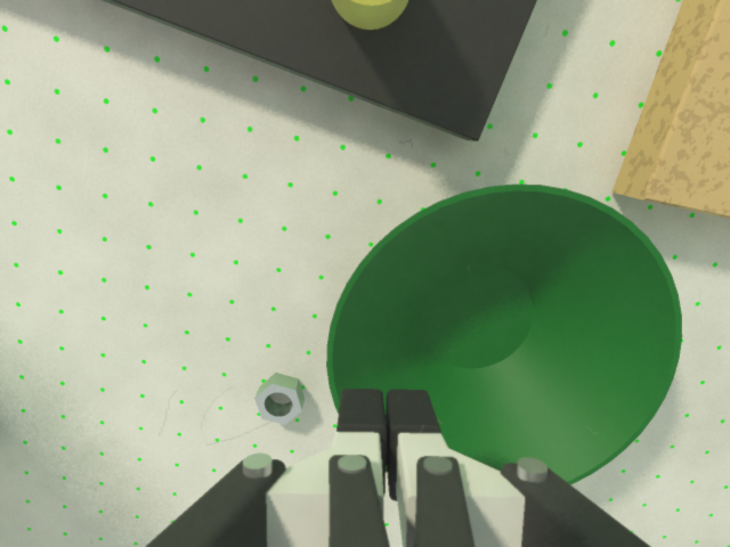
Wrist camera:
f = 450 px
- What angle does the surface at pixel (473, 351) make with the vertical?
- 90 deg.
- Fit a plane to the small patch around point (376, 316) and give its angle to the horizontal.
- 47 deg.
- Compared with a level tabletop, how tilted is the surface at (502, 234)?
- 46 deg.
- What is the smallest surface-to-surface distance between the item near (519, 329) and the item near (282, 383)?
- 32 mm.
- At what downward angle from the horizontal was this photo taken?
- 72 deg.
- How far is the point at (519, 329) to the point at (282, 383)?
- 91 mm.
